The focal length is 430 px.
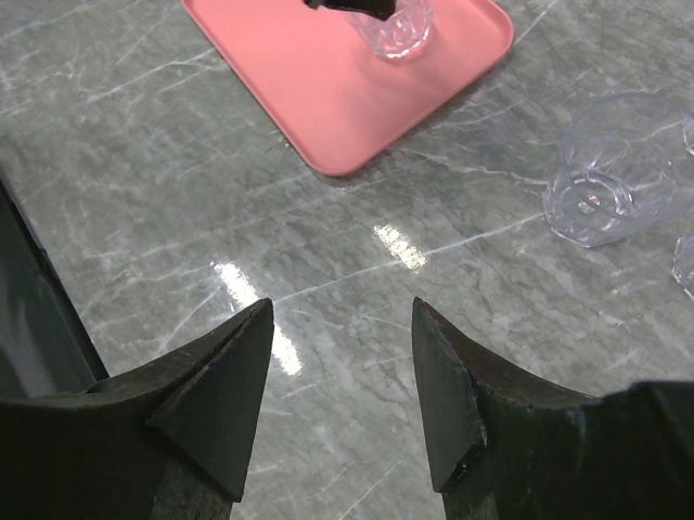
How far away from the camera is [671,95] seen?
1.122ft

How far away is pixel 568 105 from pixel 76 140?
1.603 ft

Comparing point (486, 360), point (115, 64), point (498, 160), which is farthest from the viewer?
point (115, 64)

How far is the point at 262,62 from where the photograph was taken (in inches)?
16.74

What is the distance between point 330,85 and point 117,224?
248 millimetres

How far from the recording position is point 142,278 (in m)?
0.40

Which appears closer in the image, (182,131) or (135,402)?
(135,402)

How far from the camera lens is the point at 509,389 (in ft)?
0.24

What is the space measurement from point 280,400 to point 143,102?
0.34m

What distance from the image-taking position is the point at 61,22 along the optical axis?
1.643ft

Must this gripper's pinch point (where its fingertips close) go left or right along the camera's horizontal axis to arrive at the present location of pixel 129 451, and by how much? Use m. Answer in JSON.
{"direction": "left", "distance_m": 0.025}

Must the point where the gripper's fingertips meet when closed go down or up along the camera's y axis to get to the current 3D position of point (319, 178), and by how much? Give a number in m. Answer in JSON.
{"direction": "up", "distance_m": 0.090}

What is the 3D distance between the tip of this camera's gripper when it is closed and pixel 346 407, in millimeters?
208

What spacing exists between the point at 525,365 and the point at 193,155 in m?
0.35

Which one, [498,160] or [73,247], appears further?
[73,247]

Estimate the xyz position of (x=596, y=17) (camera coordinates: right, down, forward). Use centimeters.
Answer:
(21.3, -21.1, 37.1)

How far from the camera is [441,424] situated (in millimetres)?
94

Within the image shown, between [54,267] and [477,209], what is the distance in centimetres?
40.7

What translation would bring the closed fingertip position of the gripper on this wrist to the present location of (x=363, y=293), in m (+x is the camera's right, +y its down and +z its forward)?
(0.012, 0.011, 0.203)

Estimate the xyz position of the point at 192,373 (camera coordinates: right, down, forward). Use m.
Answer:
(-0.032, 0.023, 0.083)

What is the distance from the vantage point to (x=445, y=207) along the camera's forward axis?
1.168 ft

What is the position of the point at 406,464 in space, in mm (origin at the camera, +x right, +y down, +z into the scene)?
(38, 153, 315)

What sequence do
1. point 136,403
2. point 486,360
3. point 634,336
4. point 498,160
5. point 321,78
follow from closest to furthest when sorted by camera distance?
1. point 136,403
2. point 486,360
3. point 634,336
4. point 498,160
5. point 321,78

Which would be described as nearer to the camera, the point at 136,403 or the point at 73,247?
the point at 136,403

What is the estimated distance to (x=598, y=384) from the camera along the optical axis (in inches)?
11.94

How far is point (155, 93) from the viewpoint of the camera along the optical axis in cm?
44.6

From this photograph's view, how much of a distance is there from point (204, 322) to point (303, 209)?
0.432 ft
